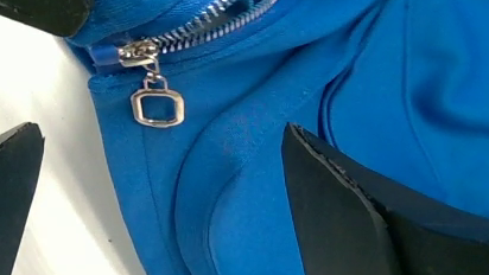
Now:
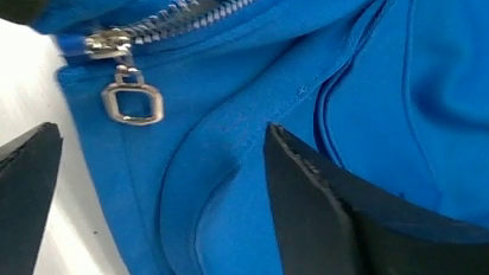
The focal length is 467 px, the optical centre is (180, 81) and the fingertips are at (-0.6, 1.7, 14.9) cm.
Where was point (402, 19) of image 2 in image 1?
[399, 27]
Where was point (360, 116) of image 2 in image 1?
[362, 120]
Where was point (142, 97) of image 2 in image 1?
[166, 101]
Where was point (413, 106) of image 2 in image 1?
[414, 110]
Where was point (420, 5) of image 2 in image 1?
[415, 14]
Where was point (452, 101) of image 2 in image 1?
[452, 105]
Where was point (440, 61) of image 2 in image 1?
[438, 67]
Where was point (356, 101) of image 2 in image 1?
[358, 106]
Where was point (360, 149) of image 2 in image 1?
[364, 151]
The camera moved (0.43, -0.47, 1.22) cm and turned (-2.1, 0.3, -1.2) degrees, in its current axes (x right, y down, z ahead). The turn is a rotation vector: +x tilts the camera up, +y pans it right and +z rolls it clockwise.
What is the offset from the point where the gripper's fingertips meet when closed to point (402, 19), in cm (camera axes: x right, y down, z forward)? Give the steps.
Match in image 1: (399, 27)
Lens distortion: small
Corrected for the turn = (399, 27) rotated by (2.1, -0.3, 1.2) degrees = (398, 14)
Shift in y = 14 − 19 = -5 px, too small to triangulate
Estimated depth ≈ 29.2 cm
Right of the camera = (x − centre x) × depth ÷ focal length = (402 − 180) × 29.2 ÷ 467 = 13.9 cm
Down from the camera = (y − centre y) × depth ÷ focal length = (19 − 81) × 29.2 ÷ 467 = -3.9 cm
From the fingertips = (right, down, depth) − fingertips = (13.9, -3.9, 29.2) − (-0.6, 1.7, 14.9) = (14.5, -5.6, 14.3) cm
Is that point where the fingertips would close? no
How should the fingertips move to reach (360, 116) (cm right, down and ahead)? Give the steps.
Match in image 1: (362, 120)
Lens distortion: small
Corrected for the turn = (362, 120) rotated by (2.1, -0.3, 1.2) degrees = (358, 107)
Shift in y = 107 − 116 = -9 px, too small to triangulate
Estimated depth ≈ 29.5 cm
Right of the camera = (x − centre x) × depth ÷ focal length = (360 − 180) × 29.5 ÷ 467 = 11.4 cm
Down from the camera = (y − centre y) × depth ÷ focal length = (116 − 81) × 29.5 ÷ 467 = 2.2 cm
From the fingertips = (right, down, depth) − fingertips = (11.4, 2.2, 29.5) − (-0.6, 1.7, 14.9) = (12.0, 0.5, 14.6) cm
Is that point where the fingertips would close? no
